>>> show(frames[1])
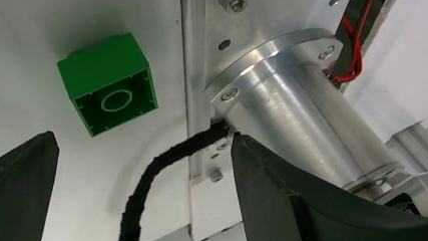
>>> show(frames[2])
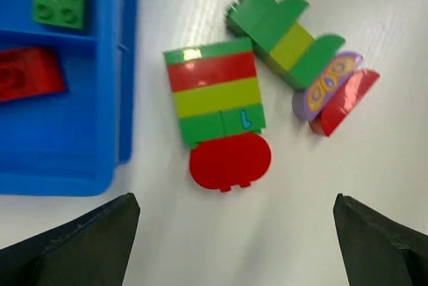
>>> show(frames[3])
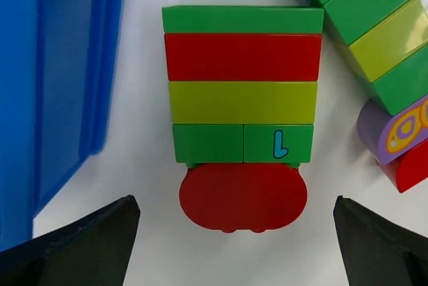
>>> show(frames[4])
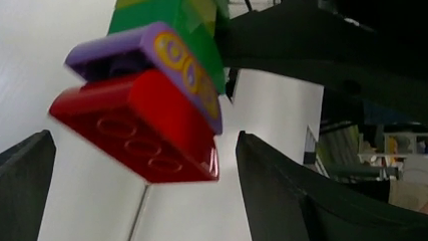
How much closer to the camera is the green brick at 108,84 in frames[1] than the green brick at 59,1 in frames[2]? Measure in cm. 8.9 cm.
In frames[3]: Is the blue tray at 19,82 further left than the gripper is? Yes.
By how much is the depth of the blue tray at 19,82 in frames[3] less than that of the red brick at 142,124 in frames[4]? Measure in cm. 2.5 cm.
